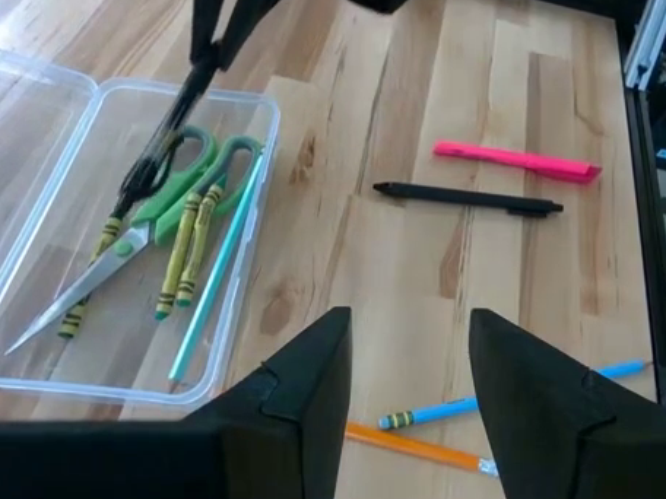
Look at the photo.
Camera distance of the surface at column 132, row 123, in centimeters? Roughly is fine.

37

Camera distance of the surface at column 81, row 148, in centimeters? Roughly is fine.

35

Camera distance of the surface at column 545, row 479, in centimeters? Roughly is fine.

7

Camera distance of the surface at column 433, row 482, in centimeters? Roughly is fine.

26

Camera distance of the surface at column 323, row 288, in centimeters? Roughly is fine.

31

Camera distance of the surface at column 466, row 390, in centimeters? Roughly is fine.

28

